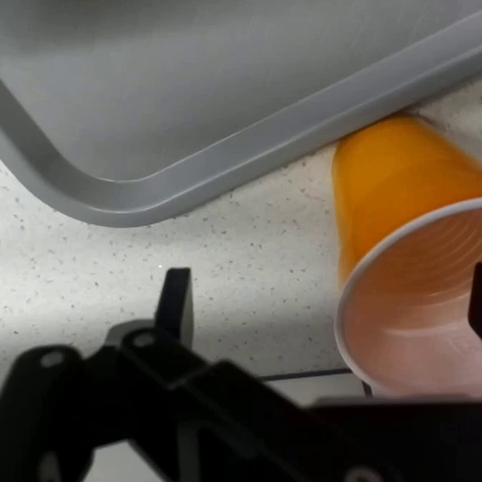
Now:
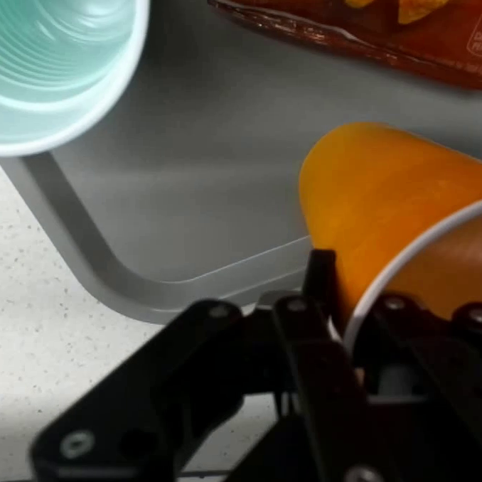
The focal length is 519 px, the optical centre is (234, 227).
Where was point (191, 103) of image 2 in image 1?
out of view
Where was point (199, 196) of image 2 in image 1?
[144, 74]
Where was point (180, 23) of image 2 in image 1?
out of view
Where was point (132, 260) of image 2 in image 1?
[82, 158]
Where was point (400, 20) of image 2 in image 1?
out of view
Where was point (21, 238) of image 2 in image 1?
out of view
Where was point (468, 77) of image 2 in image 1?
out of view
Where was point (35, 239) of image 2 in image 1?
out of view
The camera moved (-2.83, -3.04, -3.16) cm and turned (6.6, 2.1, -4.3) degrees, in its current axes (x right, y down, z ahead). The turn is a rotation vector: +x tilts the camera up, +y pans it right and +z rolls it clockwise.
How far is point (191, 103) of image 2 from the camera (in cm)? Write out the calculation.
Same point in image 1: out of view, so can't triangulate
Estimated depth ≈ 26.2 cm
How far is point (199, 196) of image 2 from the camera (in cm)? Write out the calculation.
Same point in image 1: (144, 74)
Lens distortion: small
Without the rotation = (144, 74) rotated by (-6.6, -2.1, 4.3) degrees = (136, 129)
Parallax in y = 129 - 196 = -67 px
Pixels from centre = 129 - 227 = -98 px
Depth = (focal length × move down - pixels from centre × move ahead) / parallax = (519 × (-3.04) - (-98) × (-3.16)) / (-67) = (-1577.76 - 309.68) / (-67) = -1887.44 / (-67) = 28.2 cm
